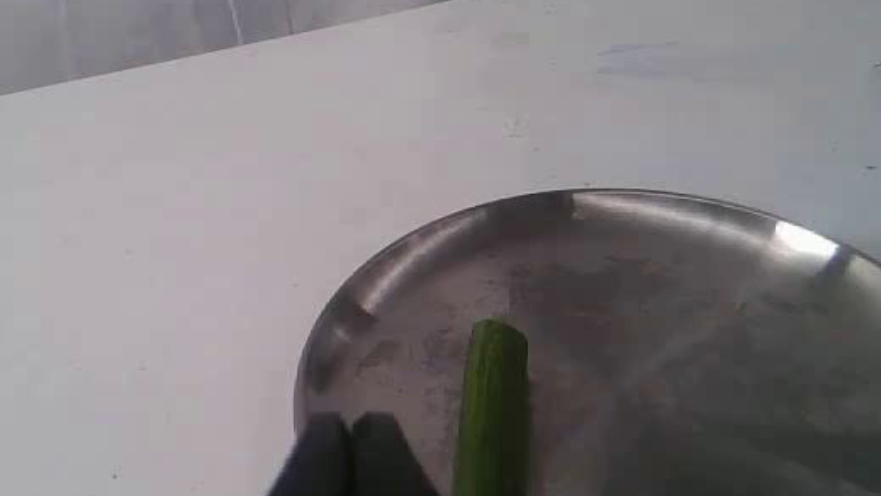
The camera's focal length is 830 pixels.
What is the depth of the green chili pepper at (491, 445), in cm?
29.2
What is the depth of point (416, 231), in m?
0.394
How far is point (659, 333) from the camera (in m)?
0.340
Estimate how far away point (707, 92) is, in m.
0.502
